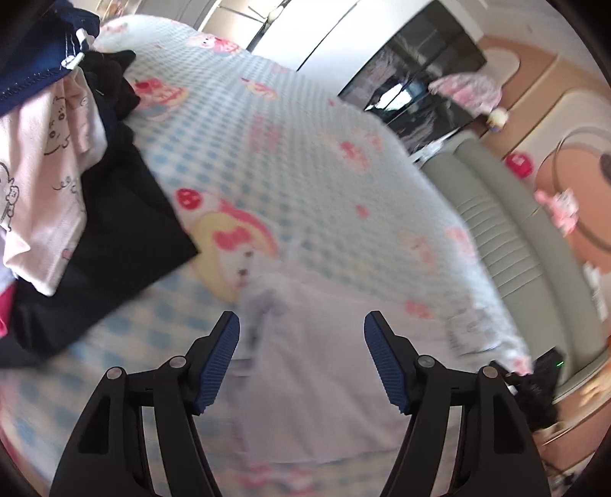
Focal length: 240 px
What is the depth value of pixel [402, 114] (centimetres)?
Around 170 cm.
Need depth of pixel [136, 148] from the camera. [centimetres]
Around 21 cm.
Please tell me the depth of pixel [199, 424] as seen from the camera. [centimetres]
Around 11 cm.
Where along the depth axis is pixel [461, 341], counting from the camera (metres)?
Around 0.41 m.
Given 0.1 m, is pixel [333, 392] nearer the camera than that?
No.
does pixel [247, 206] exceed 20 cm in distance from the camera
Yes.
